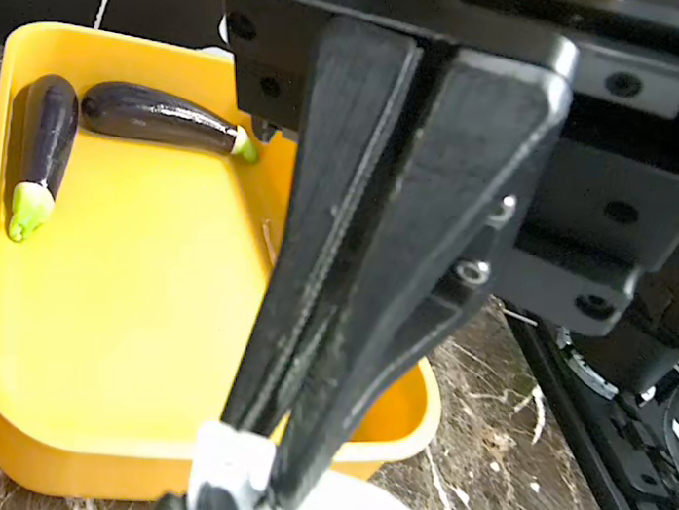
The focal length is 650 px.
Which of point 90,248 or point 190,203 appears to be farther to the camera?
point 190,203

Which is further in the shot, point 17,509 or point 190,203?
point 190,203

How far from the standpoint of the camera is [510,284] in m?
0.16

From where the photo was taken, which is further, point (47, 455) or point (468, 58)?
point (47, 455)

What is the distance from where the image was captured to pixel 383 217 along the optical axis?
12.0 cm

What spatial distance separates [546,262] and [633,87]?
1.52 inches

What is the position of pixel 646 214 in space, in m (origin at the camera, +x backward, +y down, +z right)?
(-0.145, -0.009, 0.057)

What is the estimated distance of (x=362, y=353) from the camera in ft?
0.39

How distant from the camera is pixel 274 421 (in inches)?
4.75

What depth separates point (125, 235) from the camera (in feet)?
1.52

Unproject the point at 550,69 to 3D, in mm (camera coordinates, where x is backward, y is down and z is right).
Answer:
(-123, -31, 35)

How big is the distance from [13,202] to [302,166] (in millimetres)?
349

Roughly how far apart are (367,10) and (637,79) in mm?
49

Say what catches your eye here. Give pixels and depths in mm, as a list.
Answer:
- yellow tray (113,350): 392 mm

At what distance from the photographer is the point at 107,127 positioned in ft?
1.68

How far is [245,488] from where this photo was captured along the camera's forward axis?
113 millimetres

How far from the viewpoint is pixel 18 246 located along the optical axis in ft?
1.33

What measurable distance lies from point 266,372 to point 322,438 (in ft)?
0.04
